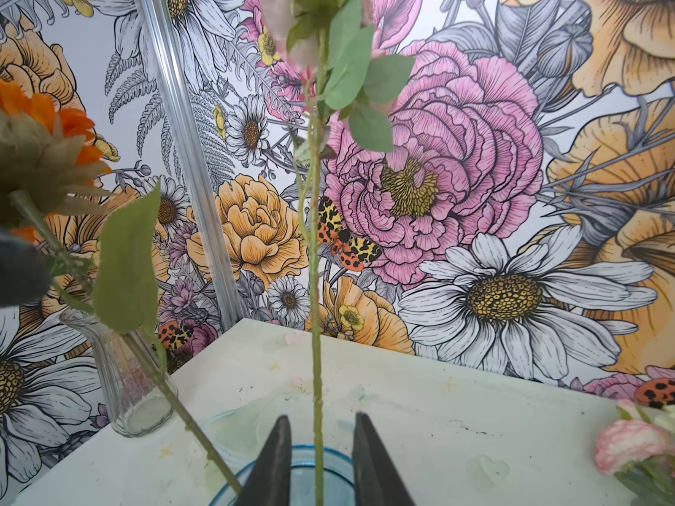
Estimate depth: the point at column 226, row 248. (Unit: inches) 28.9 inches
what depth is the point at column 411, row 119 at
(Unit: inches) 18.0 inches
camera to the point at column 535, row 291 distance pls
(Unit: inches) 17.9 inches
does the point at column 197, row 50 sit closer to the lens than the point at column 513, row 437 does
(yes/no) no
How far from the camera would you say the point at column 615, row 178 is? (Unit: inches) 14.9 inches
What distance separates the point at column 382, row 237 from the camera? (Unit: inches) 21.2 inches
